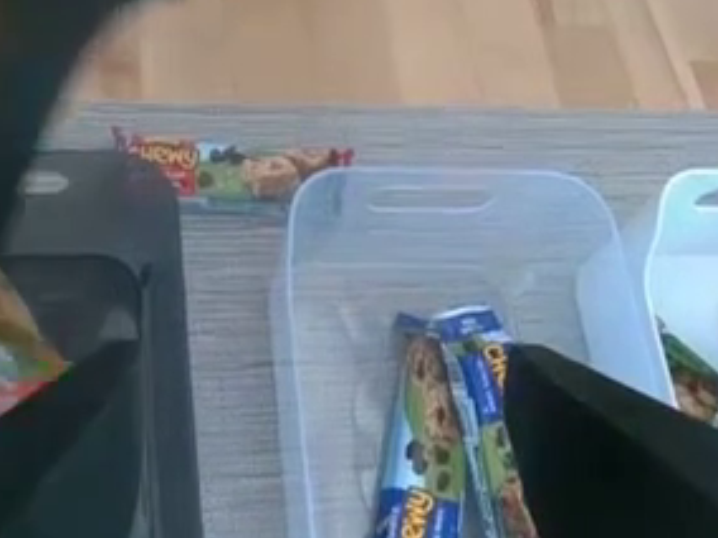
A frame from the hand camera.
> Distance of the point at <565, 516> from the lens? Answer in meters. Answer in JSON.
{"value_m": 0.092}
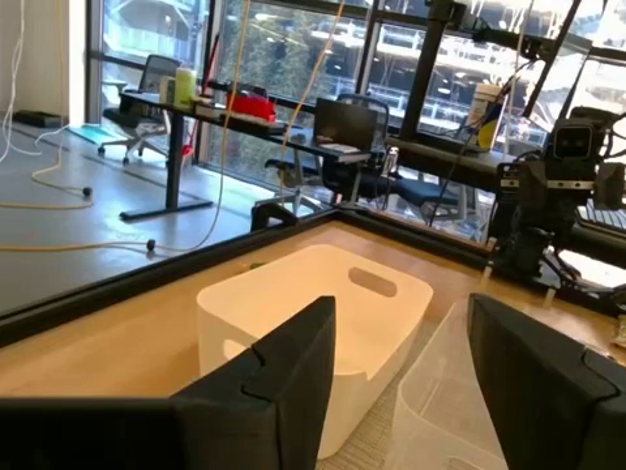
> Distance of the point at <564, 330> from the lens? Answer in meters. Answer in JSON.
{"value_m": 0.562}
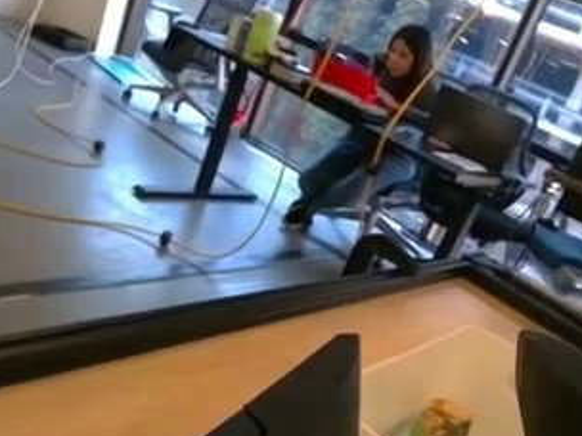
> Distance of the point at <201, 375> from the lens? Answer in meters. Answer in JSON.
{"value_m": 0.402}
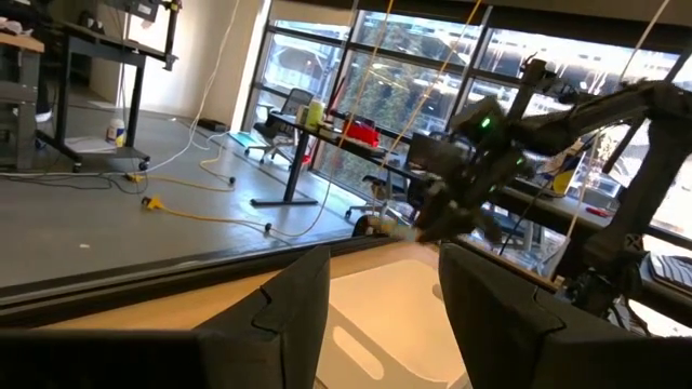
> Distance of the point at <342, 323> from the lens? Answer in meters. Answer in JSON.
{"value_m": 0.307}
